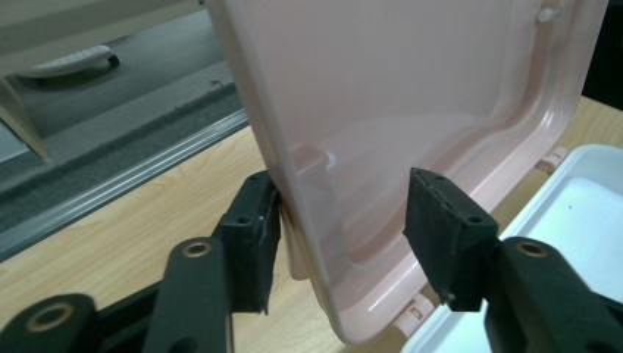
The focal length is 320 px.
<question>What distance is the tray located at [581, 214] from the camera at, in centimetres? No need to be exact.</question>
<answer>About 32 centimetres.</answer>
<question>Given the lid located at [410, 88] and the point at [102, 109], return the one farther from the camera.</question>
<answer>The point at [102, 109].</answer>
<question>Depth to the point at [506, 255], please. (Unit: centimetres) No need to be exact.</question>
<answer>About 6 centimetres.</answer>
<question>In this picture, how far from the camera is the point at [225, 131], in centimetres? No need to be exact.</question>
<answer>About 129 centimetres.</answer>
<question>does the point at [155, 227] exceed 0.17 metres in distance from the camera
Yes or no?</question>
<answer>Yes.</answer>
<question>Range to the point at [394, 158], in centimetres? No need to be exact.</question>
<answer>About 16 centimetres.</answer>
